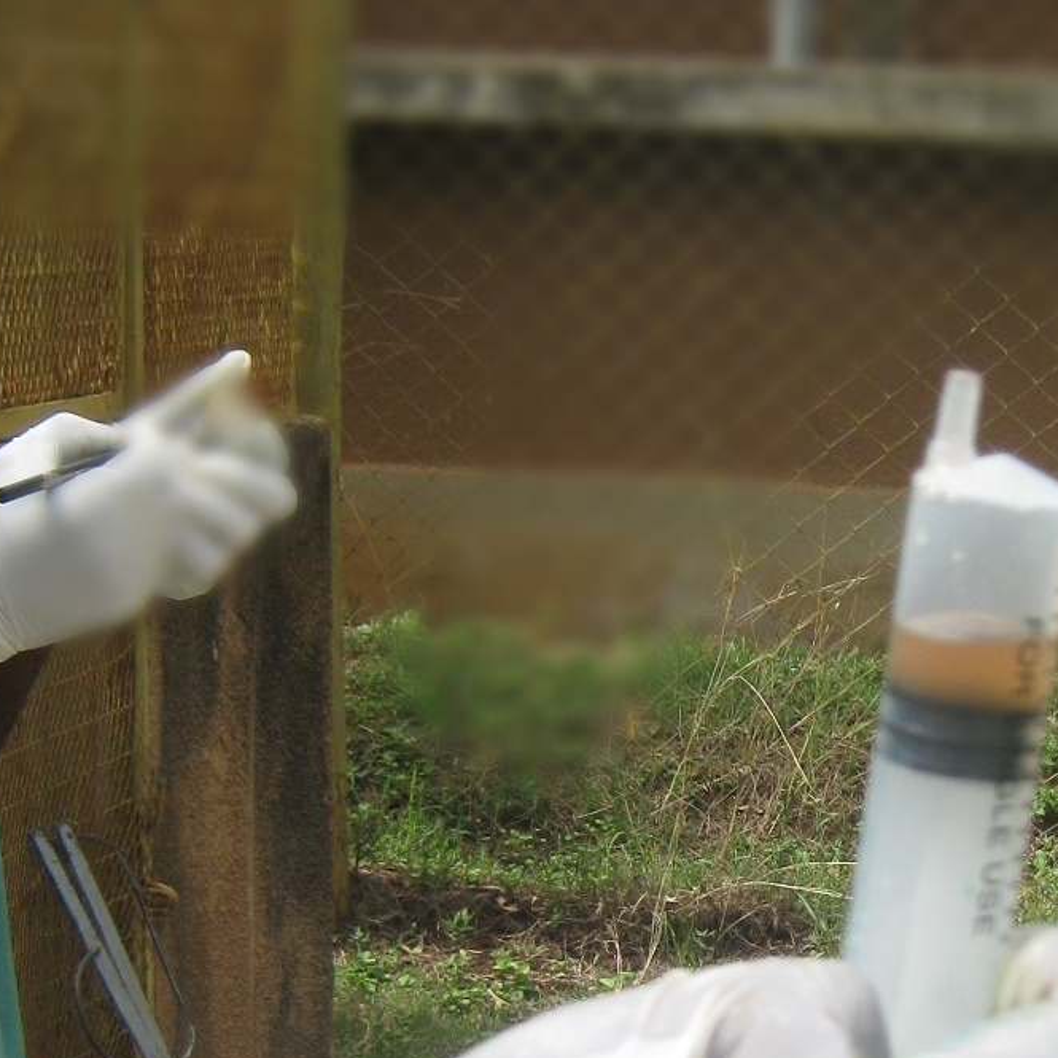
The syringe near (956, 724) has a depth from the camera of 38.6 centimetres.
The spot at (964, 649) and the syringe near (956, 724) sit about 1.0 centimetres from each other.
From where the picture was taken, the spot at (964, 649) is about 38.3 centimetres away.
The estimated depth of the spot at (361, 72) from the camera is 26.7 centimetres.
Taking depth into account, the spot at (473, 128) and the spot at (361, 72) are 1.1 centimetres apart.
